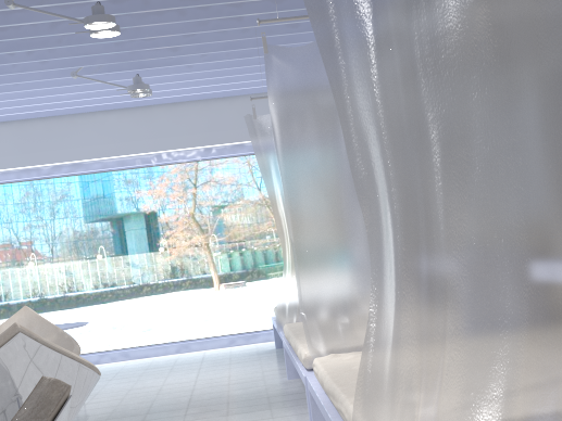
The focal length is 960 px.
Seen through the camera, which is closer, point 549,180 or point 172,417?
point 549,180

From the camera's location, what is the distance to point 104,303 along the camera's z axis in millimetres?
11188

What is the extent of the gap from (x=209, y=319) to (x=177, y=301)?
1.39ft

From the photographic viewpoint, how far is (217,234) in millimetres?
11285

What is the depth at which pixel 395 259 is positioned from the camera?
2292 mm

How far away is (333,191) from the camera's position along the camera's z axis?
4544 mm

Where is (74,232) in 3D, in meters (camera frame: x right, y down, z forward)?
(-2.37, 0.26, 11.21)

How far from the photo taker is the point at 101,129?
951cm

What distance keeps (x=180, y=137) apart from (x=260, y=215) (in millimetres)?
2076

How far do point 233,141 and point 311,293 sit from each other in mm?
5182

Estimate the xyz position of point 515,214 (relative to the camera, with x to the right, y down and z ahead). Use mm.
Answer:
(569, 9, 2320)

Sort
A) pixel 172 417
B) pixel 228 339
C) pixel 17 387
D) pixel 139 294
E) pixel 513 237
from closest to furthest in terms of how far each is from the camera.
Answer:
pixel 513 237, pixel 17 387, pixel 172 417, pixel 228 339, pixel 139 294

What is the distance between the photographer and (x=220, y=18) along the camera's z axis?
6.75m

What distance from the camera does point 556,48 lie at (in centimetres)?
237

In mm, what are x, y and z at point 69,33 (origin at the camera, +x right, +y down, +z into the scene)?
(-1355, -1132, 6353)

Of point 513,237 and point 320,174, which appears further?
point 320,174

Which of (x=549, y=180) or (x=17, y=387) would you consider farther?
(x=17, y=387)

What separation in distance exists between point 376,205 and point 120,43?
16.5 ft

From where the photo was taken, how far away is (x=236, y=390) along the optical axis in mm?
6462

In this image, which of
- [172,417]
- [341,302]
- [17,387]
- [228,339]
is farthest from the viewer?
[228,339]

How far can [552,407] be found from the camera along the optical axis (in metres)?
2.34

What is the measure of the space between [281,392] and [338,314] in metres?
1.74

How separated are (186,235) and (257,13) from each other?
5182 millimetres
